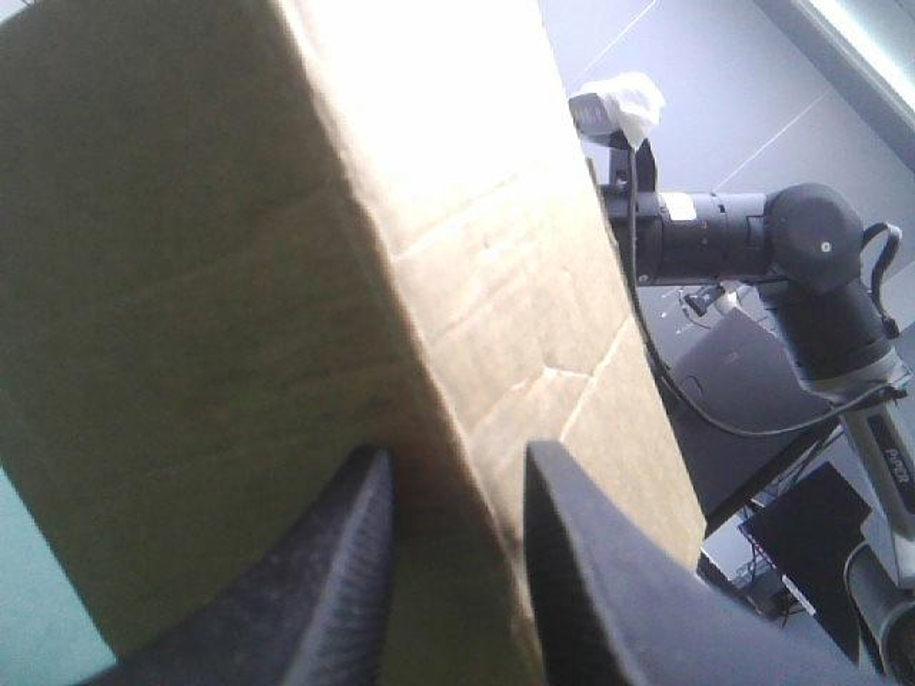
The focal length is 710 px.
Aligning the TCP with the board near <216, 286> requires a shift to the left.
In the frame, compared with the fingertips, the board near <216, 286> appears higher.
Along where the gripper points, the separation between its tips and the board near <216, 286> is 0.6 cm.
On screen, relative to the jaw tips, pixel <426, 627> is lower.
